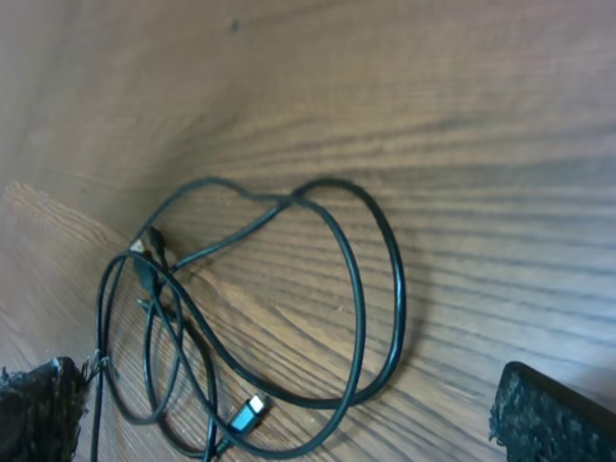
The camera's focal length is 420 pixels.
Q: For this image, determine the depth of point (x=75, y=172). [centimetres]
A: I'd say 53.1 centimetres.
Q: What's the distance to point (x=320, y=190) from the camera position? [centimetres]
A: It's about 24.7 centimetres away.
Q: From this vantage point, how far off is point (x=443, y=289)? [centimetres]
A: The depth is 18.4 centimetres.
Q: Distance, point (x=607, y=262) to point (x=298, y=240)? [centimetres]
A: That's roughly 14.9 centimetres.
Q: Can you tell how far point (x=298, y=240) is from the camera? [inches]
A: Somewhere near 9.7 inches.
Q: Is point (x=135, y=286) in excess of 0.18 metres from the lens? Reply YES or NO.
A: YES
